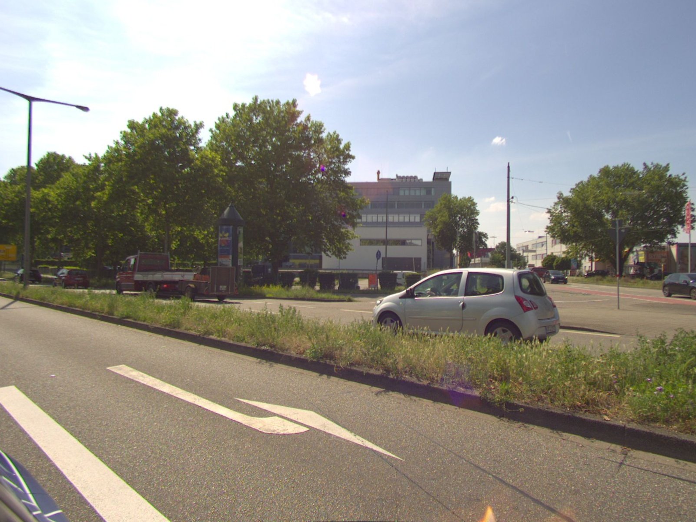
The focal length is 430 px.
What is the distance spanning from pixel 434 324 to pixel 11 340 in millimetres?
8469

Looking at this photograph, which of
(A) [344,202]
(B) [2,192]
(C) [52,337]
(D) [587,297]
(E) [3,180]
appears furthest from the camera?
(E) [3,180]

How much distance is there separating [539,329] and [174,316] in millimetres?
7634

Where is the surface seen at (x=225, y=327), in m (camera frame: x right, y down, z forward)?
(-2.28, 1.20, 8.19)

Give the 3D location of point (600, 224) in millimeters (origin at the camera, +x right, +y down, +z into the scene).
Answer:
(46002, -6558, 77611)

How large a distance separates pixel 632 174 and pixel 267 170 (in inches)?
2912

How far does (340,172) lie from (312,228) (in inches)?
198

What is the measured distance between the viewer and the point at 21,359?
7.17 meters

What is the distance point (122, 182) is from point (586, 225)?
7558 centimetres

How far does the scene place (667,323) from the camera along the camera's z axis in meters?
12.3

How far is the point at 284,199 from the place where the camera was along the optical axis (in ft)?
113

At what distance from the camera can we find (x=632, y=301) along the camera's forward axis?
23.2m

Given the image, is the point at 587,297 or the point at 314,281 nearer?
the point at 587,297

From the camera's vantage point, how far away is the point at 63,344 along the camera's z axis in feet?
27.8

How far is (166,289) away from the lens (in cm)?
2226

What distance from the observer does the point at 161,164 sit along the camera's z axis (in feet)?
96.0

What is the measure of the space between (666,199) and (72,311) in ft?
292

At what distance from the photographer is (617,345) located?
8564 millimetres

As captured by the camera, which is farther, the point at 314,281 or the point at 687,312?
the point at 314,281

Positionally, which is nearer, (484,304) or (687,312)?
(484,304)

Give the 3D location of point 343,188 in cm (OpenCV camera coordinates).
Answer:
(-35, -594, 3646)

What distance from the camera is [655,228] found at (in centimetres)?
7411

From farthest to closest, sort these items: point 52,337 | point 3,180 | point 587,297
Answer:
point 3,180
point 52,337
point 587,297
